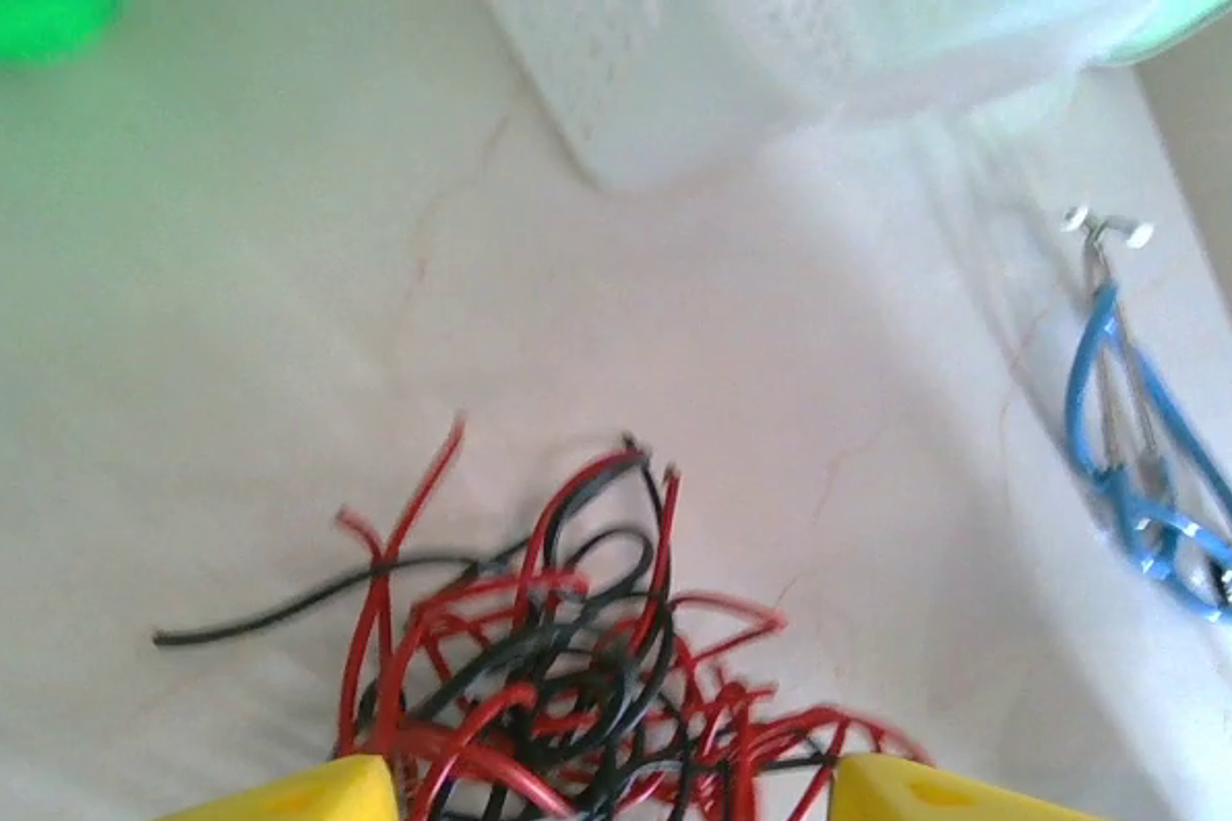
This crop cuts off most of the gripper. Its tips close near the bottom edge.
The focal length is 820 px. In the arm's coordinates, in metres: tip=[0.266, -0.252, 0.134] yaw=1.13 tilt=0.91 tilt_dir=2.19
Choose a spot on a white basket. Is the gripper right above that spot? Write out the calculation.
White basket: at (660, 87)
Spot straight below the gripper: (346, 778)
Offset right in the picture ≈ 0.050 m
Offset up in the picture ≈ 0.171 m
Picture right, in the arm's axes = (cos(yaw), sin(yaw)) = (cos(1.13), sin(1.13)) = (0.427, 0.904)
Picture up, in the arm's axes = (-sin(yaw), cos(yaw)) = (-0.904, 0.427)
Move = offset right × picture right + offset up × picture up = 0.050 × (0.427, 0.904) + 0.171 × (-0.904, 0.427) = (-0.133, 0.118) m
Target = tip + move = (0.266, -0.252) + (-0.133, 0.118) = (0.133, -0.134) m
Length of the move = √((-0.133)² + 0.118²) = 0.178 m
Lined up (within 0.02 m)? 0.178 ≥ 0.02, so no
